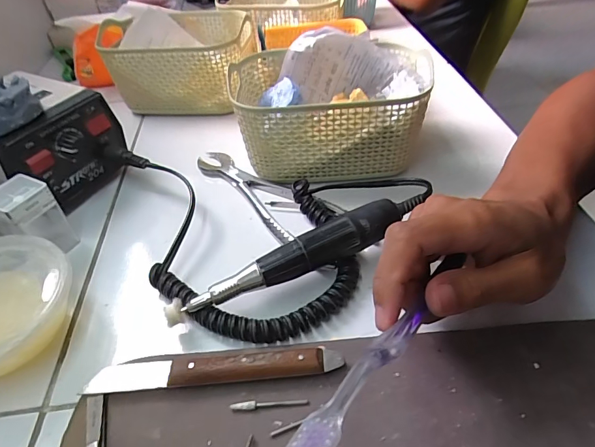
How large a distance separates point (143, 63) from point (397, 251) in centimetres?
37.5

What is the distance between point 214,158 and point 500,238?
291 mm

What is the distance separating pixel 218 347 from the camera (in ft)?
0.851

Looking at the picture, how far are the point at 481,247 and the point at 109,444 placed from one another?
0.222m

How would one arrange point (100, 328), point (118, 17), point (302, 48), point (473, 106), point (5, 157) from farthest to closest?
point (118, 17) > point (473, 106) > point (302, 48) > point (5, 157) > point (100, 328)

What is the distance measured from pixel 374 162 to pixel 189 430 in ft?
0.805

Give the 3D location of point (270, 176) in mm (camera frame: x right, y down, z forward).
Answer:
(-24, -43, 362)

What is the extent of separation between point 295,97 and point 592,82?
0.863 ft

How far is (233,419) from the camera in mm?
225

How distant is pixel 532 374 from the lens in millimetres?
231

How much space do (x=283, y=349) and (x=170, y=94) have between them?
0.337 metres

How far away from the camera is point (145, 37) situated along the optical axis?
0.461 metres

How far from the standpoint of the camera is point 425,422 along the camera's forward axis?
218mm

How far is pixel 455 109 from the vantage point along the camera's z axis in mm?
442

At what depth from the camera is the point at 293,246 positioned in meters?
0.271

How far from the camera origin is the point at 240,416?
0.742 feet

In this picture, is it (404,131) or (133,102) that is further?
(133,102)

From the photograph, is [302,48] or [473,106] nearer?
[302,48]

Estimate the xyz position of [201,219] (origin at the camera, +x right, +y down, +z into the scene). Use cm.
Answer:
(-8.3, -0.3, 34.7)

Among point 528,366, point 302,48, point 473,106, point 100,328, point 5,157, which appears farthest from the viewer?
point 473,106

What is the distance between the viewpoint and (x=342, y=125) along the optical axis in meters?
0.319

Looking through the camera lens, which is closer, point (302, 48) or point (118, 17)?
point (302, 48)

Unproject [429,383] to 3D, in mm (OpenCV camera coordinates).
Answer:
(76, 92, 232)
